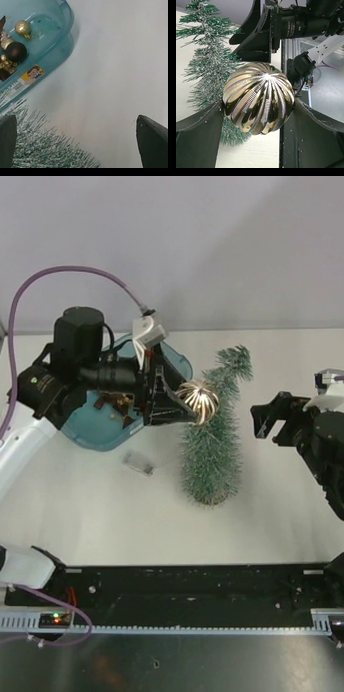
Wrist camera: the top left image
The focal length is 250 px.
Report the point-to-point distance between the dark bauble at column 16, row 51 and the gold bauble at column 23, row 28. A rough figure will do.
My estimate is 3 inches.
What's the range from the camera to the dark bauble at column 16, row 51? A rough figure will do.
Depth: 21 inches.
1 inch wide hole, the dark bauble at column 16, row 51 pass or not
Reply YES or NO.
NO
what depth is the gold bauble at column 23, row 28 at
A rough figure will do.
Maybe 23 inches.
